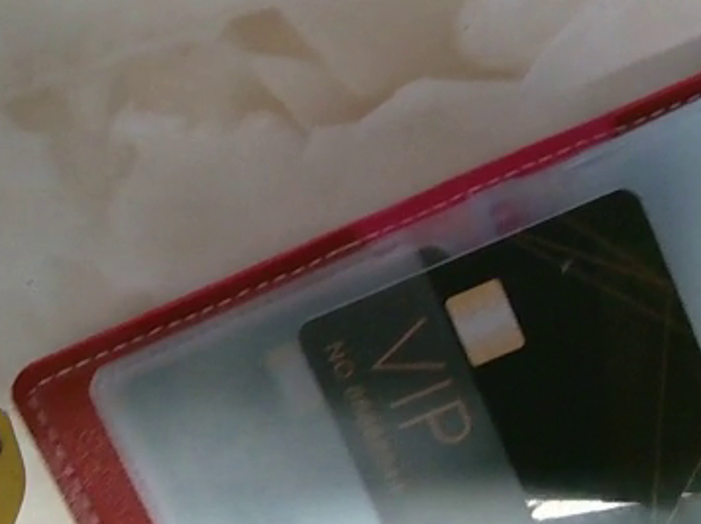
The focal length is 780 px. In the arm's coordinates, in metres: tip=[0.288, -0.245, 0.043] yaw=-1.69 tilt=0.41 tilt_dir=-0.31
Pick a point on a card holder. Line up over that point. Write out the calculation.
Card holder: at (156, 519)
Spot straight below the gripper: (390, 386)
Error right in the image ≈ -0.037 m
Error up in the image ≈ -0.024 m
Image right, in the arm's axes = (cos(yaw), sin(yaw)) = (cos(-1.69), sin(-1.69)) = (-0.119, -0.993)
Image up, in the arm's axes = (-sin(yaw), cos(yaw)) = (0.993, -0.119)
Move = error right × image right + error up × image up = -0.037 × (-0.119, -0.993) + (-0.024) × (0.993, -0.119) = (-0.019, 0.040) m
Target = tip + move = (0.288, -0.245) + (-0.019, 0.040) = (0.269, -0.205) m
Length of the move = √((-0.019)² + 0.040²) = 0.044 m
Lined up before the move (within 0.02 m)? 0.044 ≥ 0.02, so no
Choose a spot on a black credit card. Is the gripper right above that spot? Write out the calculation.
Black credit card: at (568, 362)
Spot straight below the gripper: (390, 386)
Error right in the image ≈ 0.027 m
Error up in the image ≈ 0.004 m
Image right, in the arm's axes = (cos(yaw), sin(yaw)) = (cos(-1.69), sin(-1.69)) = (-0.119, -0.993)
Image up, in the arm's axes = (-sin(yaw), cos(yaw)) = (0.993, -0.119)
Move = error right × image right + error up × image up = 0.027 × (-0.119, -0.993) + 0.004 × (0.993, -0.119) = (0.001, -0.027) m
Target = tip + move = (0.288, -0.245) + (0.001, -0.027) = (0.289, -0.272) m
Length of the move = √(0.001² + (-0.027)²) = 0.027 m
Lined up (within 0.02 m)? 0.027 ≥ 0.02, so no
